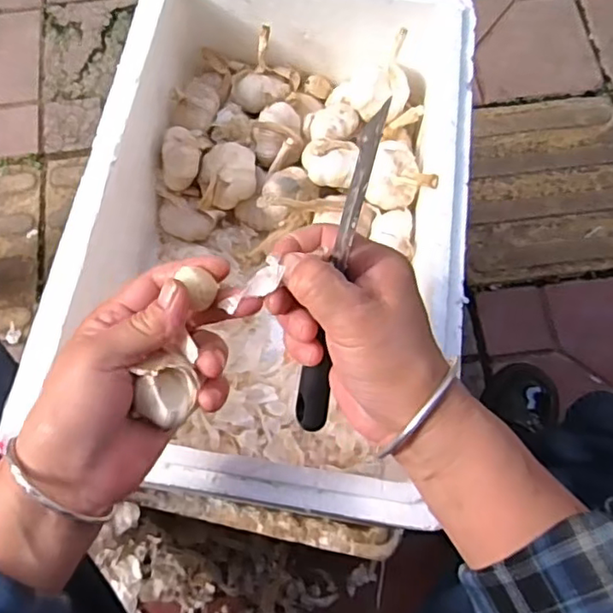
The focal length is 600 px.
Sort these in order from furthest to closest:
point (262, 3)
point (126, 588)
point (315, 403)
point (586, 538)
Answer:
1. point (126, 588)
2. point (262, 3)
3. point (315, 403)
4. point (586, 538)

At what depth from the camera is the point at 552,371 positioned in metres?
0.842

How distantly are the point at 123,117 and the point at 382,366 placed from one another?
315 mm

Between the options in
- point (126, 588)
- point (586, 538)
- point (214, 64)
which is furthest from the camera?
point (126, 588)

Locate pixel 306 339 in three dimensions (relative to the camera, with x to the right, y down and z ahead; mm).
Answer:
(-1, 16, 302)

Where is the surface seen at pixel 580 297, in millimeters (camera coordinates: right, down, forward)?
(390, -15, 886)

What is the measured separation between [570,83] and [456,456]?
2.959 feet

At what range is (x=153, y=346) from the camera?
288mm

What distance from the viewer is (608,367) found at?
0.865m

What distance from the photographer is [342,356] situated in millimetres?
286

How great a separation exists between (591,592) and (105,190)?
385 mm

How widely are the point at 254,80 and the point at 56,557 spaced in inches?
17.96

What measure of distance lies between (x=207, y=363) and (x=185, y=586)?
56.6cm

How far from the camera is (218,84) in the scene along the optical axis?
607 millimetres

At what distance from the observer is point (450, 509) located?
0.964ft

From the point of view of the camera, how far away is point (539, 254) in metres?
0.895

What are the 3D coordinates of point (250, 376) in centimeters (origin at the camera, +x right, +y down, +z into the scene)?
(-5.1, 6.2, 54.2)

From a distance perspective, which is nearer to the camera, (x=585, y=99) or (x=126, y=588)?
(x=126, y=588)

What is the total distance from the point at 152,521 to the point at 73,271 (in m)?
0.467

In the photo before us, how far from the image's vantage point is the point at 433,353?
29.0 centimetres

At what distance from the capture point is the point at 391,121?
583mm

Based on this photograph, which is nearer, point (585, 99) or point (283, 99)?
point (283, 99)
